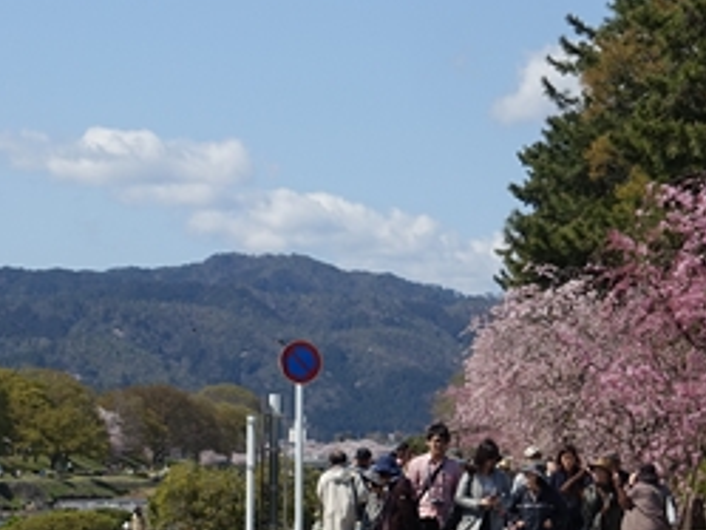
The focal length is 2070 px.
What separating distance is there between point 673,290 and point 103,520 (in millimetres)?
34575

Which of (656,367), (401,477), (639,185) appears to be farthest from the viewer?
(639,185)

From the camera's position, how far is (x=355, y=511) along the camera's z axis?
20552 millimetres

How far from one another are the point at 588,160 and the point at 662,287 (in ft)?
80.2

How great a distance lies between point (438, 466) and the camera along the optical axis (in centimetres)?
1979

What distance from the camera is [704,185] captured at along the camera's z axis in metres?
36.9

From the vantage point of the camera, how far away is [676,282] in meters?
35.8

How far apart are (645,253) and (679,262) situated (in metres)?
2.04

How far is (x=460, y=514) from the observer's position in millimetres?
20286

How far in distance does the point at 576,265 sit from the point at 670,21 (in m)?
13.9

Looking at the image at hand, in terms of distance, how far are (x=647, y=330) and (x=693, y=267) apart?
1868mm

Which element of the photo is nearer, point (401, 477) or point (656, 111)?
point (401, 477)

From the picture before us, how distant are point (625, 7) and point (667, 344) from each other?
1354 cm

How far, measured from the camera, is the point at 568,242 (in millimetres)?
49324

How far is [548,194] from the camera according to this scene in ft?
213

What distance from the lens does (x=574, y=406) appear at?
46532 millimetres

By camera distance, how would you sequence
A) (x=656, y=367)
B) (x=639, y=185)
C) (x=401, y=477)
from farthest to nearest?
(x=639, y=185) → (x=656, y=367) → (x=401, y=477)

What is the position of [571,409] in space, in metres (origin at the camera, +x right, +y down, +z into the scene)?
(4.85, 3.20, 46.98)

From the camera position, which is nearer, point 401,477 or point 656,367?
point 401,477

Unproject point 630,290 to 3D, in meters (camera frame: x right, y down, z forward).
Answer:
(5.32, 0.47, 40.31)

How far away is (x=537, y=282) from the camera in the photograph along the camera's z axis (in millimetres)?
58633

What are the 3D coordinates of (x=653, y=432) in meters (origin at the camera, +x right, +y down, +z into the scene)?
(5.39, 2.99, 37.99)
